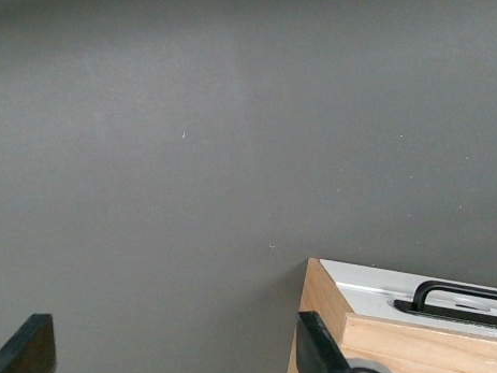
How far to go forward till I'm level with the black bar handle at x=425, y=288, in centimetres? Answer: 27.2 cm.
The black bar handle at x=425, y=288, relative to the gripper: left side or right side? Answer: Right.
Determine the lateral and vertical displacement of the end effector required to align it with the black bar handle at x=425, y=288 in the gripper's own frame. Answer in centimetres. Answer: Right: 24.8 cm, down: 7.4 cm.
